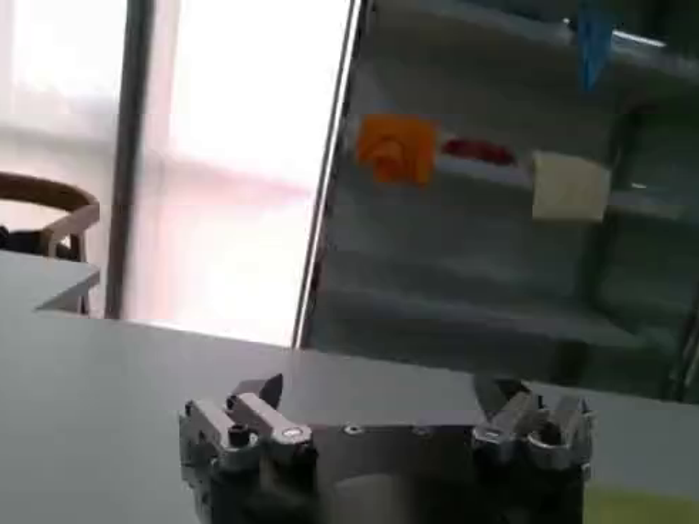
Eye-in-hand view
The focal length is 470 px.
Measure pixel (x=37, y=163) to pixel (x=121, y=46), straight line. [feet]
1.7

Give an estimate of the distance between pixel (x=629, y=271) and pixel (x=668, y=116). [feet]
1.6

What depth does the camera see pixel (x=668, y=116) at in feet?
4.7

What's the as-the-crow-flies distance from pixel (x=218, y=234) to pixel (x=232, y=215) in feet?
0.3

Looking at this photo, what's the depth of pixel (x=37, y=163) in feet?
5.5

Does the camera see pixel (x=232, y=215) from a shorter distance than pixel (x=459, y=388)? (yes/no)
No

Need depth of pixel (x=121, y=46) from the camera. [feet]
5.2

